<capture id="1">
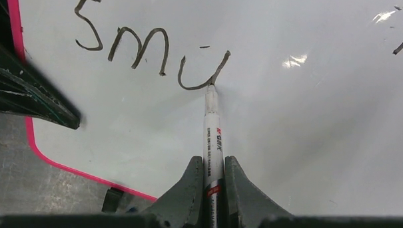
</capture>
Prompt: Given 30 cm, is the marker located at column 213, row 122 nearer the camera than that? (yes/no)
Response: yes

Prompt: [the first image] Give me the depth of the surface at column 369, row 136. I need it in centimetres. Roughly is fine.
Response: 19 cm.

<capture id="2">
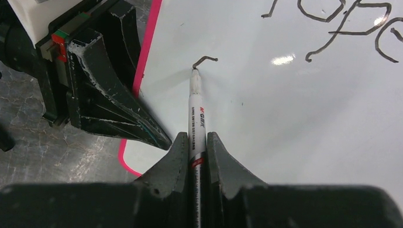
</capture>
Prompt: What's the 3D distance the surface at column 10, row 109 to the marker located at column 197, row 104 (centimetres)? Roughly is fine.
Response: Best guess: 26 cm.

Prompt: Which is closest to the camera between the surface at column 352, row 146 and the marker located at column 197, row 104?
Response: The marker located at column 197, row 104, it seems.

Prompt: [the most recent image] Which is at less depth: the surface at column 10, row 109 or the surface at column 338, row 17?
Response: The surface at column 338, row 17 is in front.

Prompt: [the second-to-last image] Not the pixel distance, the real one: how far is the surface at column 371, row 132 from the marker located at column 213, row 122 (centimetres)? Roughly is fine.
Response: Close to 11 cm.

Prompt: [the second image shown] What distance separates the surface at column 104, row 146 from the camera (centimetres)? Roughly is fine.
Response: It's about 31 cm away.

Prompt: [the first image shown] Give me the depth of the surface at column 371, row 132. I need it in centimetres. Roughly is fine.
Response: 18 cm, roughly.

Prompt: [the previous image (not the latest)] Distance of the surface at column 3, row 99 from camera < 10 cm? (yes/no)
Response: no

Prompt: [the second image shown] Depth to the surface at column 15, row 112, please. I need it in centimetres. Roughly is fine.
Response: Close to 30 cm.

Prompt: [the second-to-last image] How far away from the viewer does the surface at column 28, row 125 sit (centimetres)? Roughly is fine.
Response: About 25 cm from the camera.

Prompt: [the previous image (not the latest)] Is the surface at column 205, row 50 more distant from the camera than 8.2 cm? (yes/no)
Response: yes

